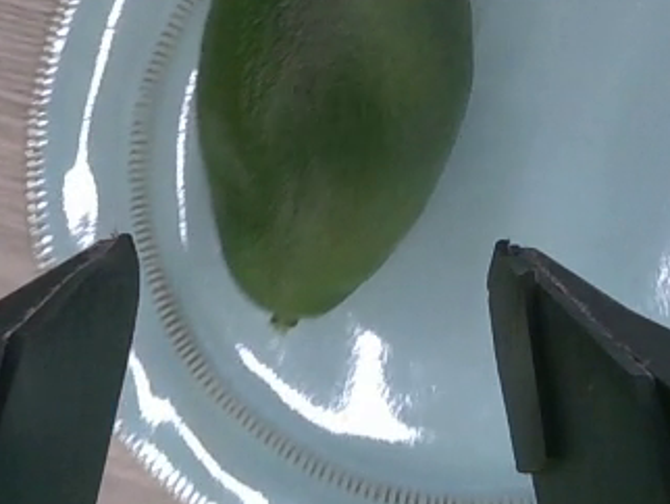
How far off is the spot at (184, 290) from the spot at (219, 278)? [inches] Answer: 0.4
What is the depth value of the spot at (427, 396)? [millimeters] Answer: 218
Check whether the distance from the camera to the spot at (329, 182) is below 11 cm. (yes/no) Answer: no
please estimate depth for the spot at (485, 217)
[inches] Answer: 8.1
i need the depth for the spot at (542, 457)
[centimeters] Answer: 11.8
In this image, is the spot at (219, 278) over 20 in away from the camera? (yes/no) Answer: no
